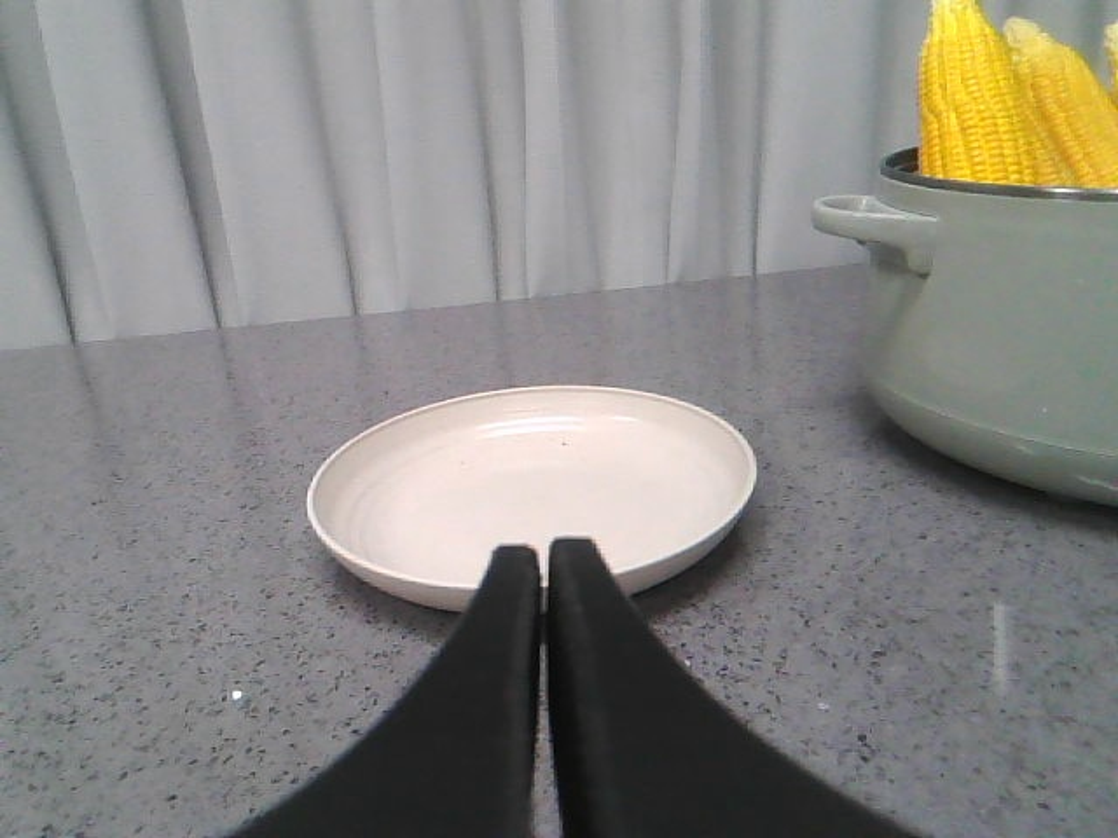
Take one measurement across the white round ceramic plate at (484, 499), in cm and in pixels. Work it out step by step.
Actual size ≈ 18.7 cm
Opposite edges: (310, 518), (755, 470)
Size in the image = sqrt((755 - 310)^2 + (518 - 470)^2) = 448 px
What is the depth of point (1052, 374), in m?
0.34
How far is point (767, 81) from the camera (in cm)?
75.8
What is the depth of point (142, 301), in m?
0.76
